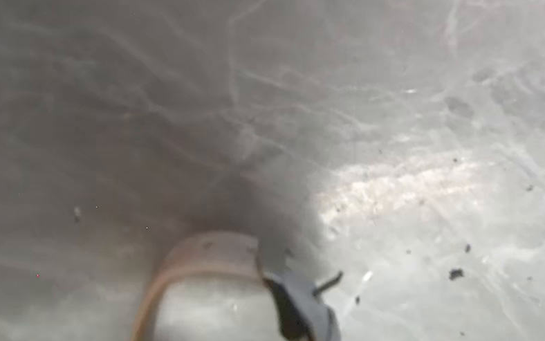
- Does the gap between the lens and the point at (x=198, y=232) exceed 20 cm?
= Nope.
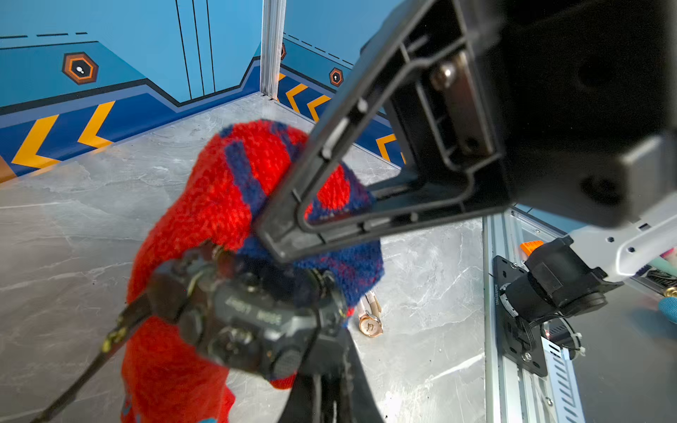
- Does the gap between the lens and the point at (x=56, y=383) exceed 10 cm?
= Yep.
